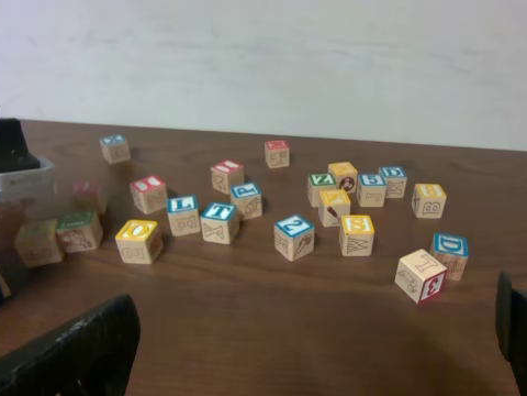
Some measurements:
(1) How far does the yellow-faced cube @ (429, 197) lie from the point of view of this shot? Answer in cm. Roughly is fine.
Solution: 41 cm
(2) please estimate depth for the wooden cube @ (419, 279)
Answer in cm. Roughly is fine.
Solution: 30 cm
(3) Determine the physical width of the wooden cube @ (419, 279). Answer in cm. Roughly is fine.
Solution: 5 cm
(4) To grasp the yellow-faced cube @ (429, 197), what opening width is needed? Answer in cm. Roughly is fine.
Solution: 4 cm
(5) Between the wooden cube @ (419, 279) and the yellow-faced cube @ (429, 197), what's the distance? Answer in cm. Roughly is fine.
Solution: 13 cm
